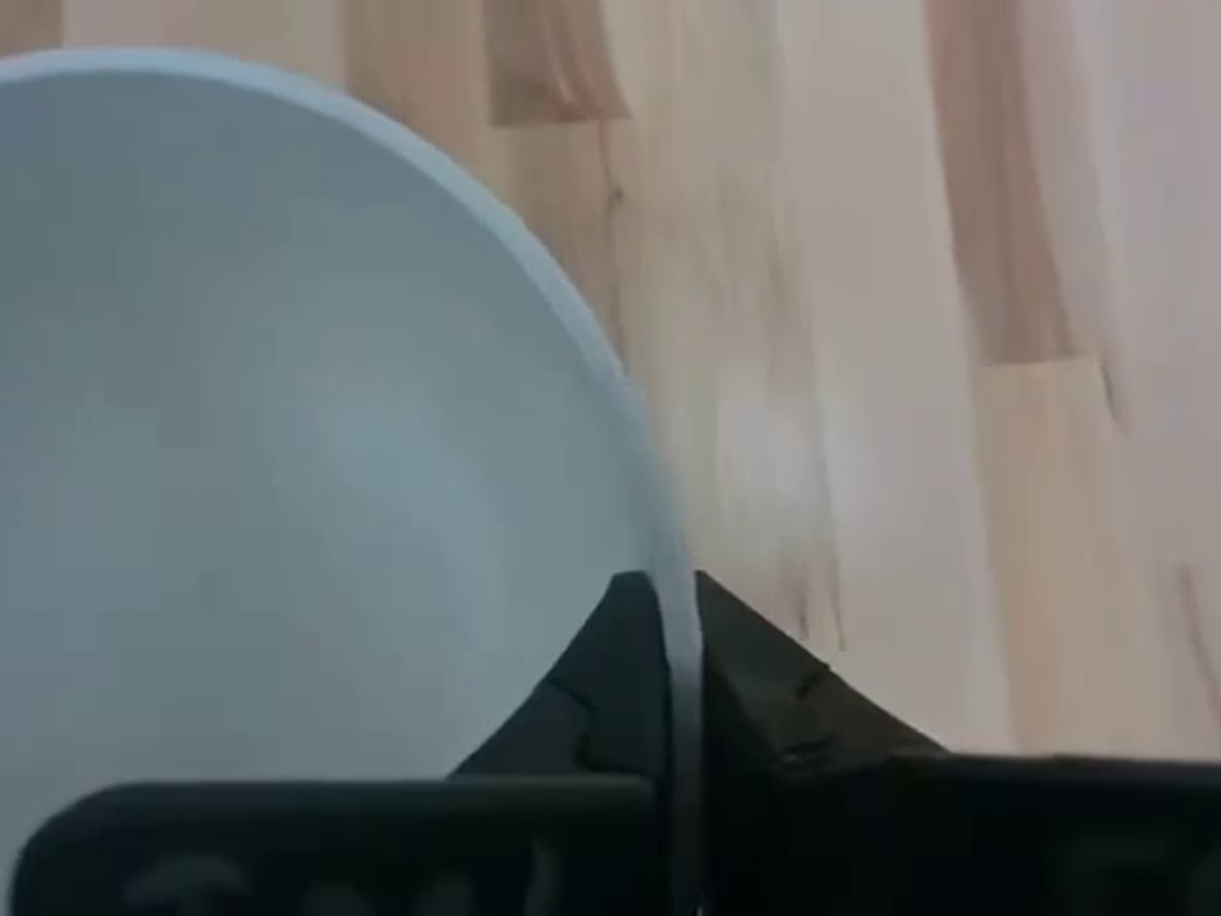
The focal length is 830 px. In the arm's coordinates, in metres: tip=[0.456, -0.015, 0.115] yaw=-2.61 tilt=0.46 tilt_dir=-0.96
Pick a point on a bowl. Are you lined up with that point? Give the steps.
Bowl: at (186, 459)
Where the gripper would land: (620, 571)
Gap right in the image ≈ -0.080 m
Gap up in the image ≈ 0.022 m
Image right, in the arm's axes = (cos(yaw), sin(yaw)) = (cos(-2.61), sin(-2.61)) = (-0.862, -0.507)
Image up, in the arm's axes = (-sin(yaw), cos(yaw)) = (0.507, -0.862)
Move = gap right × image right + gap up × image up = -0.080 × (-0.862, -0.507) + 0.022 × (0.507, -0.862) = (0.080, 0.022) m
Target = tip + move = (0.456, -0.015) + (0.080, 0.022) = (0.536, 0.007) m
Length of the move = √(0.080² + 0.022²) = 0.083 m
Lined up (within 0.02 m)? 0.083 ≥ 0.02, so no
